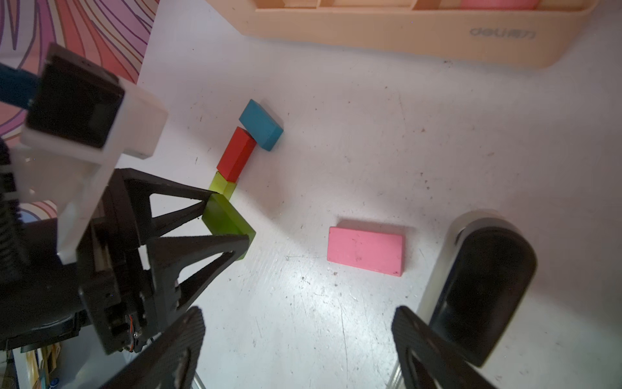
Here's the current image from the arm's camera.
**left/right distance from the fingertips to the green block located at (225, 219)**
left: 0.072 m

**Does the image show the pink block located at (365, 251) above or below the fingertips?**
above

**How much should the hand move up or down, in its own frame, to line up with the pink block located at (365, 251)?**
down: 0.030 m

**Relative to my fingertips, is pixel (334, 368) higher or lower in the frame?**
lower

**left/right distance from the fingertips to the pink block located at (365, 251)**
right: 0.051 m

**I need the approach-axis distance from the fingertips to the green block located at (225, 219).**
about 0.108 m

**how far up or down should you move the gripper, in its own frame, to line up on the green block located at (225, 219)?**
down: 0.022 m

